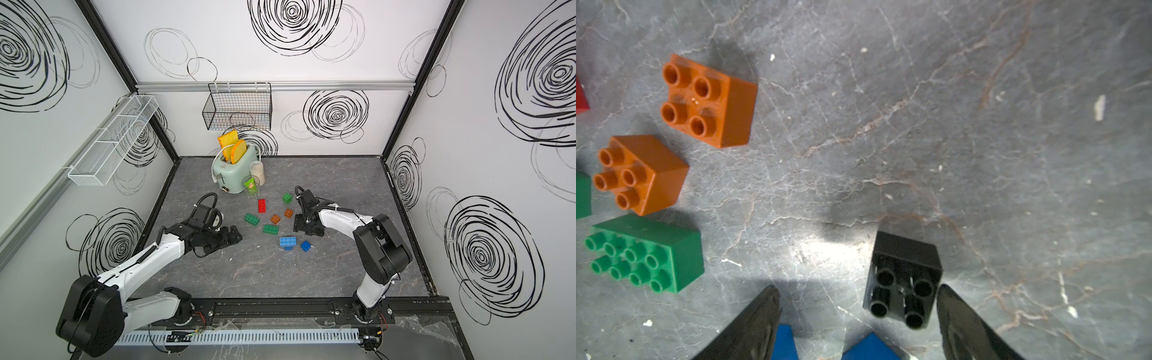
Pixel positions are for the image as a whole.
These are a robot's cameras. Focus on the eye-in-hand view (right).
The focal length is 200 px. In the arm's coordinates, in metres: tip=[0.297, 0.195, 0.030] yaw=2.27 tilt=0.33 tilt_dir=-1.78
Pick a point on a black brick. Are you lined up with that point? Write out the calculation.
Black brick: at (902, 281)
Going straight down, the gripper lands at: (867, 265)
Gap right in the picture: about 0.019 m
Gap up in the picture: about 0.007 m (measured in the arm's xy plane; from this camera angle, the point appears below the landing spot)
Picture right, in the arm's axes = (cos(yaw), sin(yaw)) = (cos(2.27), sin(2.27)) = (-0.644, 0.765)
Picture up, in the arm's axes = (-sin(yaw), cos(yaw)) = (-0.765, -0.644)
Move = gap right * picture right + gap up * picture up = 0.019 * (-0.644, 0.765) + 0.007 * (-0.765, -0.644) = (-0.018, 0.010) m
Target = tip + move = (0.297, 0.195) + (-0.018, 0.010) = (0.279, 0.205) m
Distance to move = sqrt((-0.018)^2 + 0.010^2) = 0.021 m
Lined up (within 0.02 m)? 0.021 >= 0.02, so no
